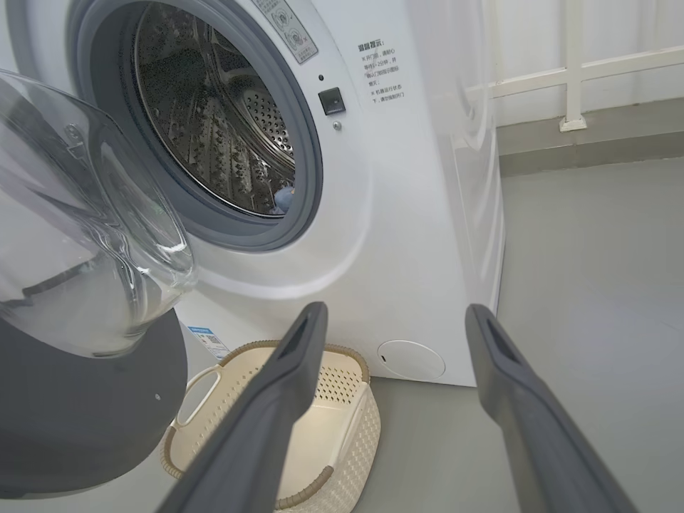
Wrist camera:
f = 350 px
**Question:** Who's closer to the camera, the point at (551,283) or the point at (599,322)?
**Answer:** The point at (599,322).

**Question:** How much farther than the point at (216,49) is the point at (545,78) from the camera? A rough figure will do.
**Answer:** About 0.23 m.

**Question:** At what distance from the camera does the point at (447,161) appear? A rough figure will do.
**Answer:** About 0.32 m.

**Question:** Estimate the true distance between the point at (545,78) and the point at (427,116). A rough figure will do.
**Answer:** About 0.81 m.

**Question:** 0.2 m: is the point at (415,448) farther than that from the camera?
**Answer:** Yes.

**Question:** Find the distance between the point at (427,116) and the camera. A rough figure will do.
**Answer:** About 0.28 m.

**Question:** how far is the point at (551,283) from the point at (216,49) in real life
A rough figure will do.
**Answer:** About 0.73 m.

